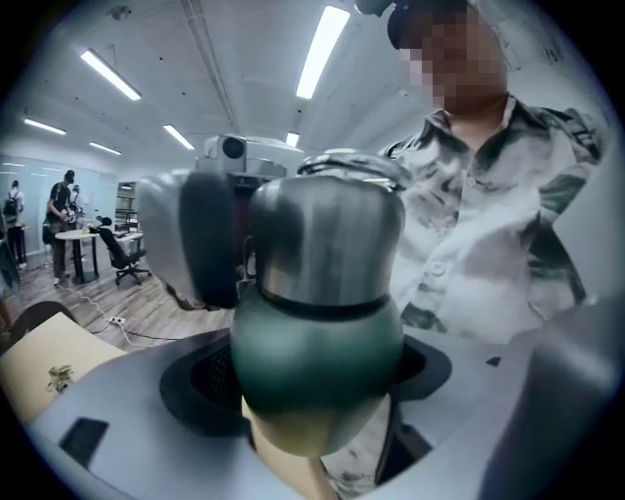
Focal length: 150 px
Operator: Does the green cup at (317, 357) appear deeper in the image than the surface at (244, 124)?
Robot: No
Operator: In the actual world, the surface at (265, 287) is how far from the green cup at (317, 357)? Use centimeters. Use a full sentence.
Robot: Going straight from the surface at (265, 287) to the green cup at (317, 357) covers 5.0 centimeters.
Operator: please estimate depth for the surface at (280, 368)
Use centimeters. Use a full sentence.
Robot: The camera sees the surface at (280, 368) at a depth of 6.8 centimeters.
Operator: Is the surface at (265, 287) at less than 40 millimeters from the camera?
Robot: No
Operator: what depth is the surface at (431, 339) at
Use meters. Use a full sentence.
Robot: The distance between the lens and the surface at (431, 339) is 0.077 meters.
